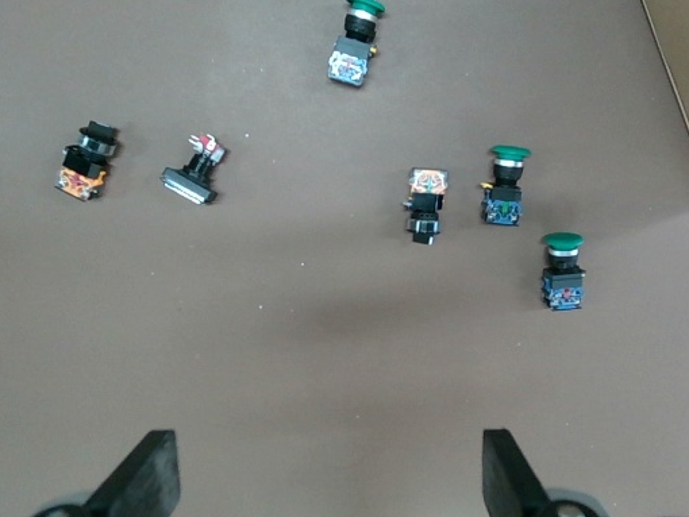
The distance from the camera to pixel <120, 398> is 0.611m.
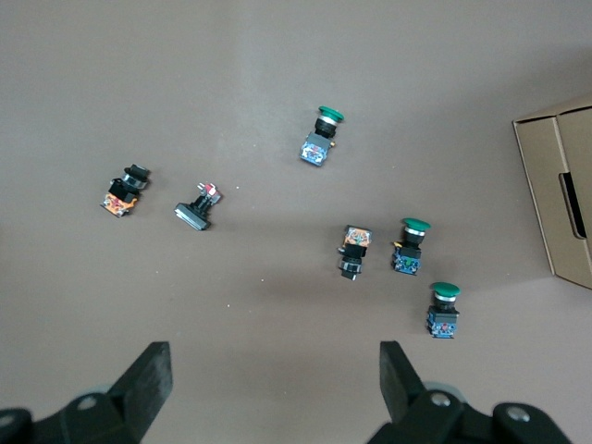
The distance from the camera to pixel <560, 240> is 0.494m.
